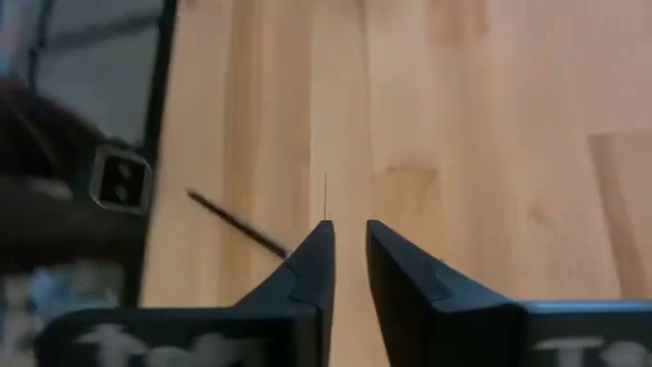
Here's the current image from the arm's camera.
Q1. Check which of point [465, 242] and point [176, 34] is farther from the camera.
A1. point [176, 34]

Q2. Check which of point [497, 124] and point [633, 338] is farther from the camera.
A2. point [497, 124]

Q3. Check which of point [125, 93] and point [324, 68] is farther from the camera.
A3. point [125, 93]

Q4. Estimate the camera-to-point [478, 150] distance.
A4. approximately 21.8 centimetres

